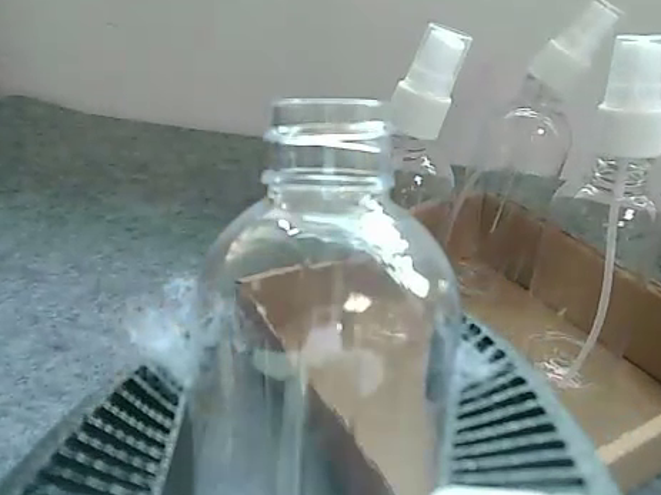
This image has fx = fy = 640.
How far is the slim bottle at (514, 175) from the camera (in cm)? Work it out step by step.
True size ~ 13.3 cm
Edges: (474, 292), (564, 30)
Size in the image = sqrt((564 - 474)**2 + (292 - 30)**2) = 277 px
Distance from the camera = focal length * true size / size in the image = 640 * 13.3 / 277 = 30.7 cm
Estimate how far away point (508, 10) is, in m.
0.396
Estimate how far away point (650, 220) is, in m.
0.236
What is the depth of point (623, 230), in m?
0.239
